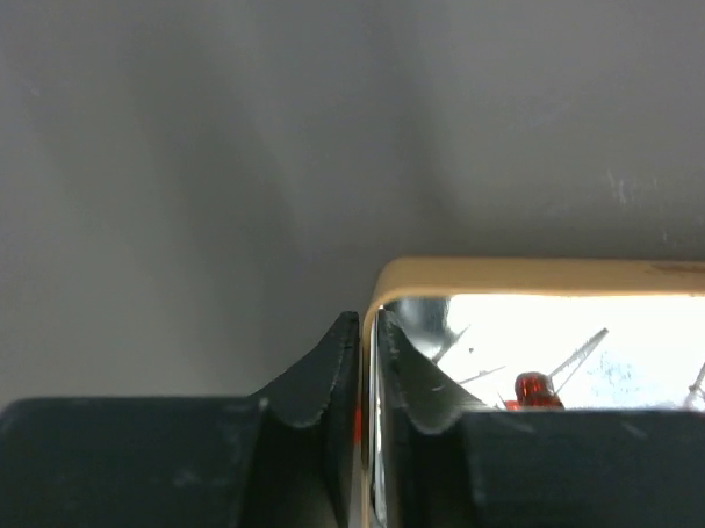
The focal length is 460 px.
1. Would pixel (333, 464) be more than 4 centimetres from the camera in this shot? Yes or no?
yes
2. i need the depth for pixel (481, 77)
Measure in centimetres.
approx. 14.6 centimetres
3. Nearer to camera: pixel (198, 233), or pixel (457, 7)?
pixel (457, 7)
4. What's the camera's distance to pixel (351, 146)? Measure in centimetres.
approx. 15.5 centimetres
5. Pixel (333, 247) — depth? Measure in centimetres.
approx. 16.3 centimetres
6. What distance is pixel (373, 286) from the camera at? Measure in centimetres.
approx. 16.4 centimetres
